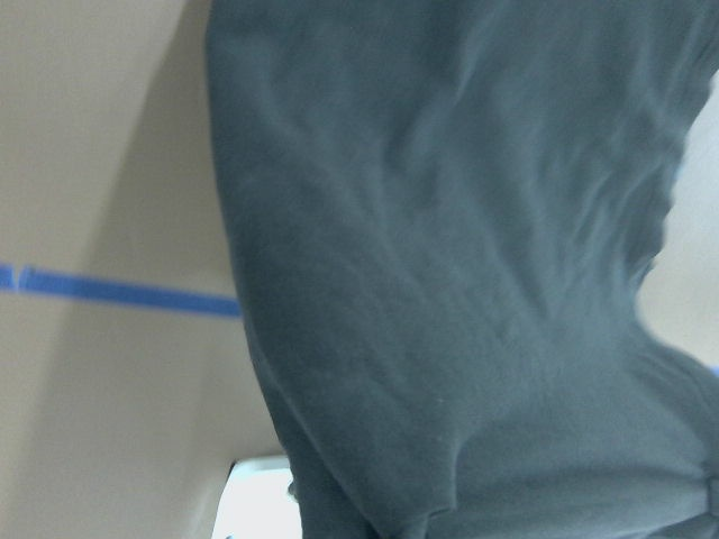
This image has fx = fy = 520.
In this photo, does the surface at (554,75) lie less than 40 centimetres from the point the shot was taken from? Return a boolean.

True

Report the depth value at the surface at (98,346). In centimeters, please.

The surface at (98,346) sits 23.0 centimetres from the camera.

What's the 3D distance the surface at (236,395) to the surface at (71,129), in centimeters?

The distance separating the surface at (236,395) and the surface at (71,129) is roughly 14.4 centimetres.

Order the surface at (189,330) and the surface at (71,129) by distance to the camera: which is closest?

Comparing how far the surface at (189,330) and the surface at (71,129) are from the camera, the nearer is the surface at (71,129).

